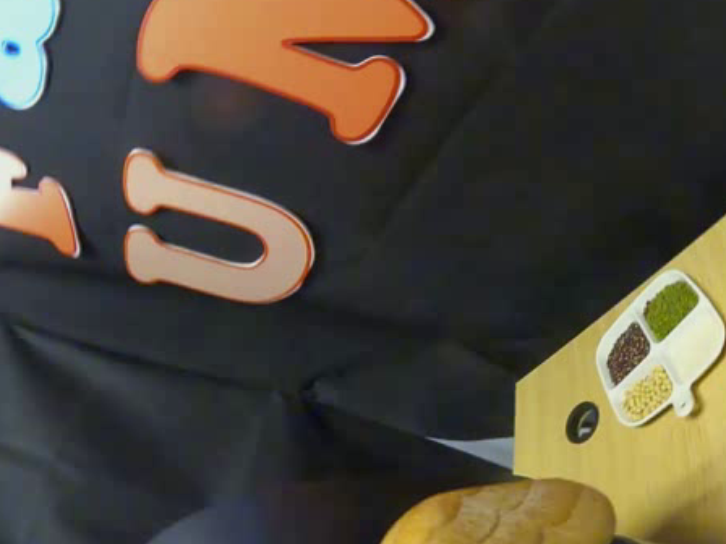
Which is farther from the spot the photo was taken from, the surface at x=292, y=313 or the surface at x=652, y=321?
It would be the surface at x=292, y=313.
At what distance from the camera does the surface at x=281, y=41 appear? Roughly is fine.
I'd say 19 in.
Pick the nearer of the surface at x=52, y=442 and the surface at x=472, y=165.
It's the surface at x=472, y=165.
